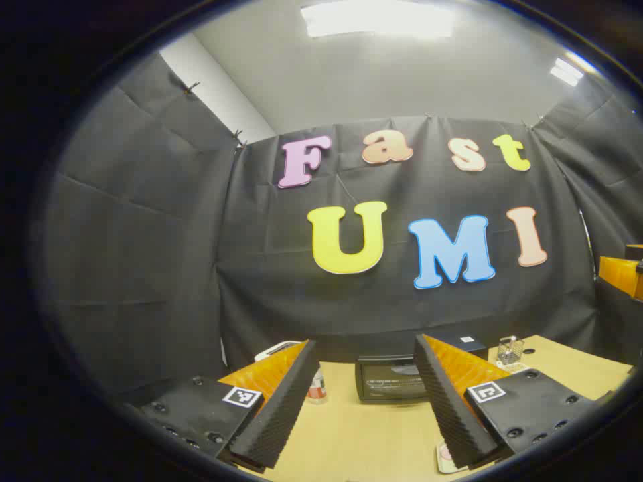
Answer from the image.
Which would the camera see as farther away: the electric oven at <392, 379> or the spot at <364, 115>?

The farther one is the spot at <364, 115>.

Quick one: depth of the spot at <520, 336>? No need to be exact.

535 millimeters.

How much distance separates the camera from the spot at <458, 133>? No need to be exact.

Close to 939 millimeters.

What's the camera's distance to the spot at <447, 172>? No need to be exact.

Its depth is about 888 millimeters.

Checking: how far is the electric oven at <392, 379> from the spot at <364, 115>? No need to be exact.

Just about 2764 millimeters.

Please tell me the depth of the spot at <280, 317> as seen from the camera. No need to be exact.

That's 932 millimeters.

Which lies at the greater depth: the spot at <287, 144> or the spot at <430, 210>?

The spot at <287, 144> is more distant.

